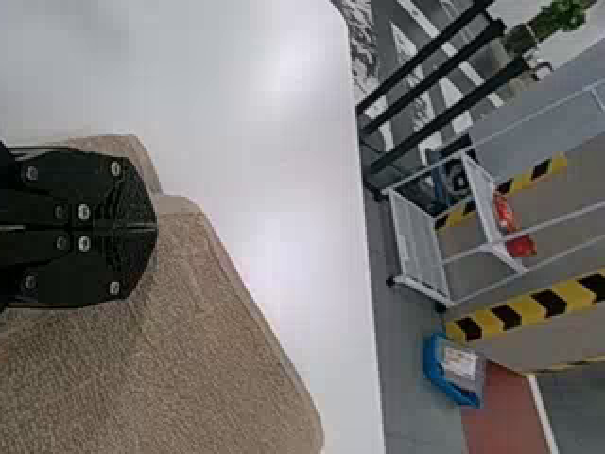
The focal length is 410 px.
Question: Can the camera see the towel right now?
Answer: yep

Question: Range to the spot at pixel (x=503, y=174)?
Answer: roughly 214cm

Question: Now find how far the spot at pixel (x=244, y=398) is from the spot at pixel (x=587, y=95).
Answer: roughly 235cm

